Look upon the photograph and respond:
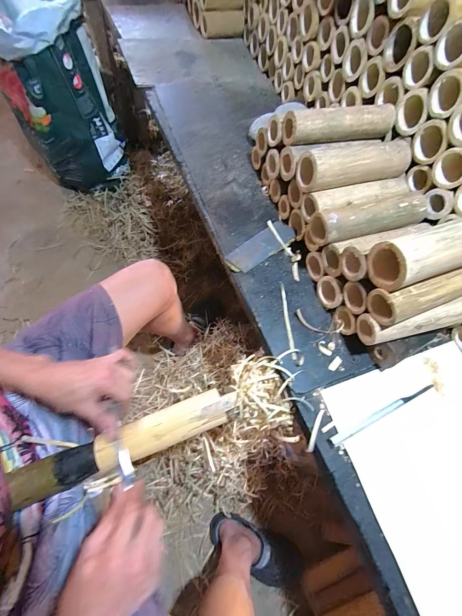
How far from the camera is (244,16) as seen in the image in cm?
77.5

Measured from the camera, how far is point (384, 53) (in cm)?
44.9

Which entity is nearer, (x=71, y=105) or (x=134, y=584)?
(x=134, y=584)

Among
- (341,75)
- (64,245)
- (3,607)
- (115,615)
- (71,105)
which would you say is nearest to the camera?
(115,615)

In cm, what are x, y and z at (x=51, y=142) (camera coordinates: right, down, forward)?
(-59.9, -55.3, 92.9)

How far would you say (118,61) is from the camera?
3.233 ft

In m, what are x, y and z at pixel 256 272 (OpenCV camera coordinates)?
(0.043, -0.061, 0.478)

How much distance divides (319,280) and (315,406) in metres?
0.199

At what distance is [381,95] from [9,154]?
1.535 meters

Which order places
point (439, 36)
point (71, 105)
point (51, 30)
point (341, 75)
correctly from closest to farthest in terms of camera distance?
point (439, 36), point (341, 75), point (51, 30), point (71, 105)

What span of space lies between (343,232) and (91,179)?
109.3cm

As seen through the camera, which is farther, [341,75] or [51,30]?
[51,30]

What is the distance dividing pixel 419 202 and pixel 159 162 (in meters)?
0.987

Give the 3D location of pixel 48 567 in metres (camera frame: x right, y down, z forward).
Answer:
(-0.232, 0.330, 0.353)

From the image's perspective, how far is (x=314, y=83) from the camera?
599 mm

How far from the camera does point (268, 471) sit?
81.9 centimetres

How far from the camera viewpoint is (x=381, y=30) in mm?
442

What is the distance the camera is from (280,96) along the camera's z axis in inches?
28.04

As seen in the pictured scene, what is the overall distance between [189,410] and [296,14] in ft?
2.699

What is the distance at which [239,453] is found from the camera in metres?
0.651

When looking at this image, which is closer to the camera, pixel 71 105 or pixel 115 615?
pixel 115 615

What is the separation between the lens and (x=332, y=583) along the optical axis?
754mm

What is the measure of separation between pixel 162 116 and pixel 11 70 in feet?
1.850
